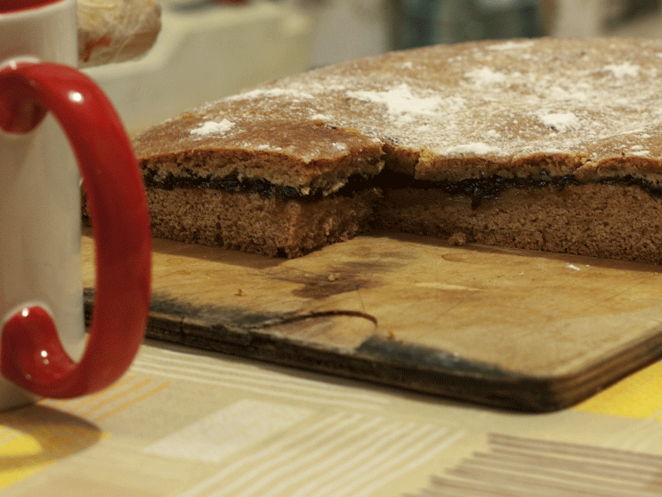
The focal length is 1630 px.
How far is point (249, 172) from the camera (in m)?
0.495
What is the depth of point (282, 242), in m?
0.489
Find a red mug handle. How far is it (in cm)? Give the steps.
Location: (111, 234)
Opposite edges: (71, 67), (92, 391)
Apparent span = √((92 - 71)² + (391 - 67)²) = 325 px
Real span ≈ 7.3 cm
Distance from the camera = focal length × real span / apparent span = 1630 × 7.3 / 325 = 36.6 cm
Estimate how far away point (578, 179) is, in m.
0.492
